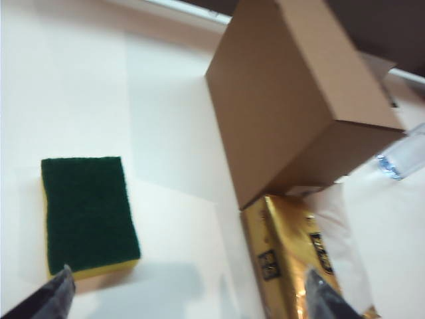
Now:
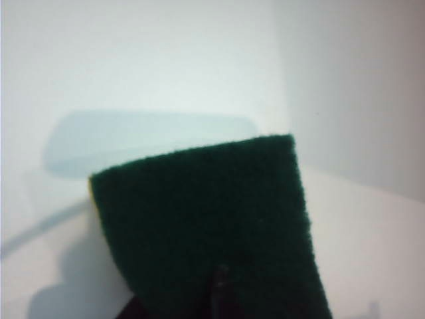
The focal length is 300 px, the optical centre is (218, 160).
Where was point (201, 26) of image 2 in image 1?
[91, 128]
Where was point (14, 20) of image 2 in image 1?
[14, 124]
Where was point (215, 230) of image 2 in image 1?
[80, 187]
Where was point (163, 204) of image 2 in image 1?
[61, 176]
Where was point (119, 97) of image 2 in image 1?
[52, 151]
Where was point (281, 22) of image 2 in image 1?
[130, 127]
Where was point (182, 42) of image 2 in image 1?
[82, 133]
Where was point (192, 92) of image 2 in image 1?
[84, 150]
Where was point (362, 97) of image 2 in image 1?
[168, 156]
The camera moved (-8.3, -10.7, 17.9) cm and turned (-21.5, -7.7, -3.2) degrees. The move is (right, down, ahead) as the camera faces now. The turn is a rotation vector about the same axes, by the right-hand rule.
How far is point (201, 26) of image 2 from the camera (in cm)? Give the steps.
Same point in image 1: (91, 128)
Lens distortion: small
With the camera's turn undone = (91, 128) rotated by (21.5, 7.7, 3.2) degrees = (130, 1)
Parallax in x = 130 - 201 = -71 px
Pixels from centre = 130 - 218 = -88 px
Depth = (focal length * move right - pixels from centre * move ahead) / parallax = (300 * (-8.3) - (-88) * 17.9) / (-71) = (-2490 - (-1575.2)) / (-71) = -914.8 / (-71) = 12.9 cm
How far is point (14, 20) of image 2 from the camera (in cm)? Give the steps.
Same point in image 1: (14, 124)
Lens distortion: small
With the camera's turn undone = (14, 124) rotated by (21.5, 7.7, 3.2) degrees = (53, -5)
Parallax in x = 53 - 14 = 39 px
Pixels from centre = 53 - 218 = -165 px
Depth = (focal length * move right - pixels from centre * move ahead) / parallax = (300 * (-8.3) - (-165) * 17.9) / 39 = (-2490 - (-2953.5)) / 39 = 463.5 / 39 = 11.9 cm
